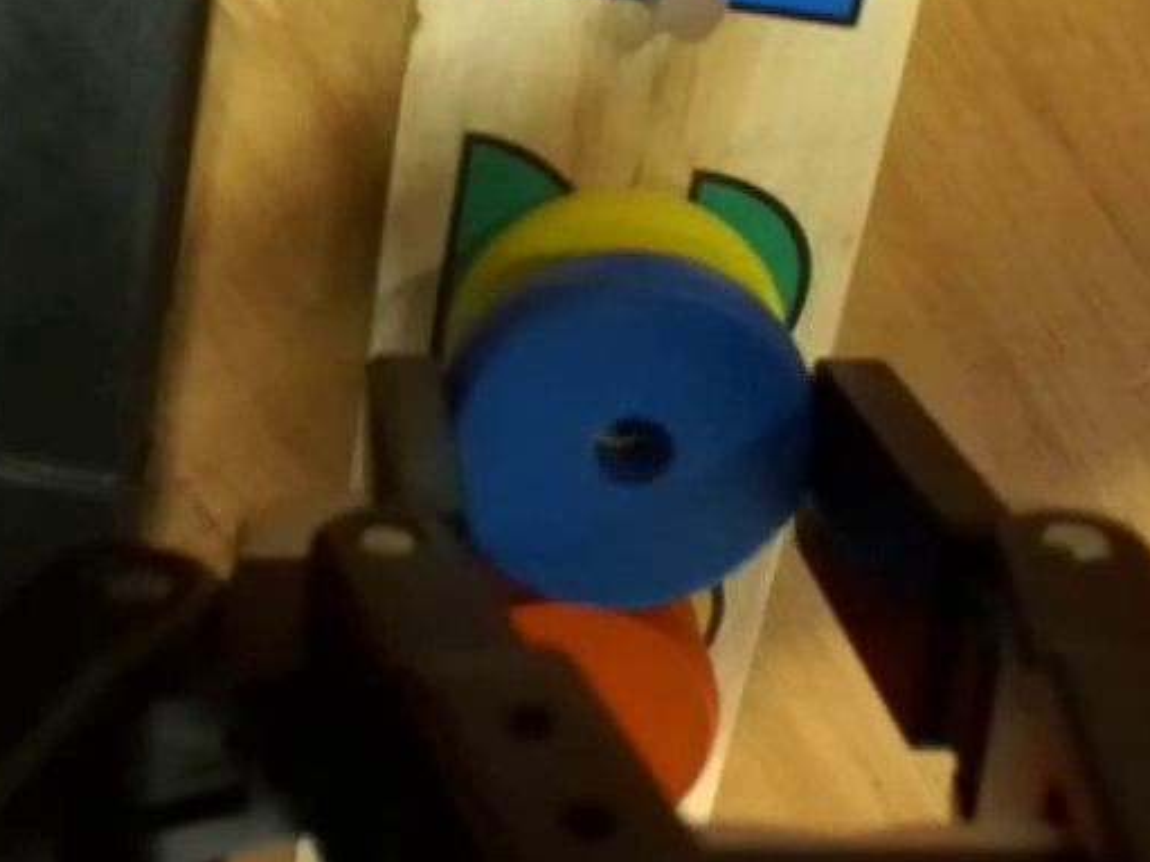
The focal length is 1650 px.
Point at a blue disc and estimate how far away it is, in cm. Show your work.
Position in the image: (624, 376)
Edge pixels: (629, 255), (629, 606)
Span in pixels = 606 - 255 = 351 px
Real span: about 3.6 cm
Distance from the camera = focal length * real span / span in pixels = 1650 * 3.6 / 351 = 16.9 cm
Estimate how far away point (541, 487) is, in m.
0.162
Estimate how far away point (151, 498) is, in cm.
20.9
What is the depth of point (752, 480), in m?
0.162
